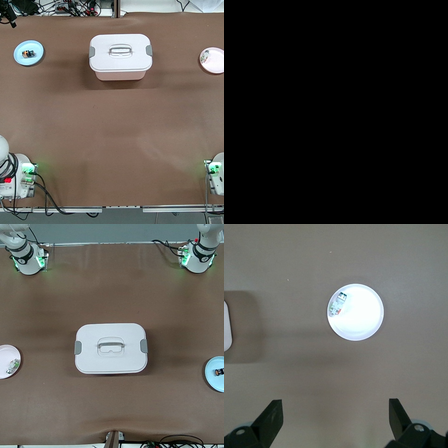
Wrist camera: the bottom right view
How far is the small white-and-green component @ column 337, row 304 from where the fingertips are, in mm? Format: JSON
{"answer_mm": 445}

